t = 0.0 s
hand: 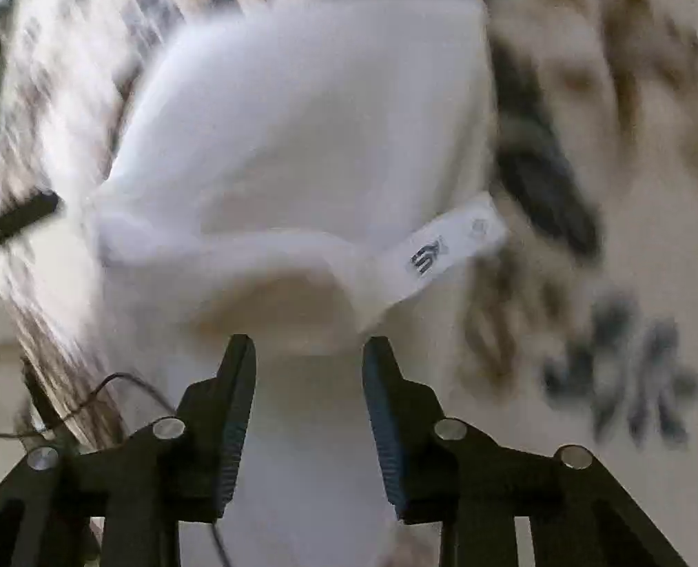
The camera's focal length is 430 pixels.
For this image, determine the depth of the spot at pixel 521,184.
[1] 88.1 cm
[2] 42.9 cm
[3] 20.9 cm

3

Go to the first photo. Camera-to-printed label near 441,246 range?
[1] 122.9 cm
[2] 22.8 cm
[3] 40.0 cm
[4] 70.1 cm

2

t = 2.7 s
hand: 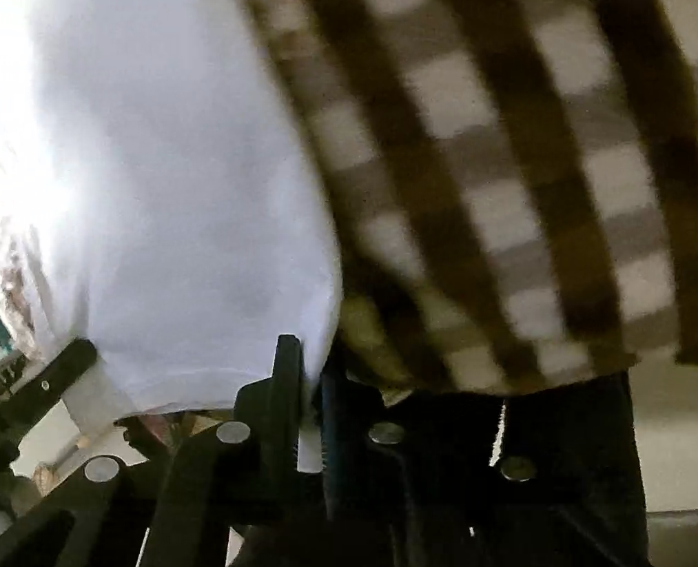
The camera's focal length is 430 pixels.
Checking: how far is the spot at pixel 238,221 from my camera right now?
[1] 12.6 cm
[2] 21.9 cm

1

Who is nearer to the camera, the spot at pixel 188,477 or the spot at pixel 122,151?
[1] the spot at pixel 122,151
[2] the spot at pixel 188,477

2

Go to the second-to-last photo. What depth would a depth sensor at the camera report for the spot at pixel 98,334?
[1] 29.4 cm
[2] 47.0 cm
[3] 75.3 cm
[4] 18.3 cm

2

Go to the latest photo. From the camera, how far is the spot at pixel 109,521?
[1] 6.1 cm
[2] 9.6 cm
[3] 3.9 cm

1

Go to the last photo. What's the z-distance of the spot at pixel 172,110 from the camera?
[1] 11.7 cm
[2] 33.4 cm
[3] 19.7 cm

1

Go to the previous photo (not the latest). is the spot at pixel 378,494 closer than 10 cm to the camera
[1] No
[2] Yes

1

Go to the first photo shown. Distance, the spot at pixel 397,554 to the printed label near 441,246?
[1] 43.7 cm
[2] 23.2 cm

2

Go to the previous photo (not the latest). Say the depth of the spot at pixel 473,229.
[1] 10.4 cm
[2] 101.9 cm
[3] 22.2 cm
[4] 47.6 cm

3

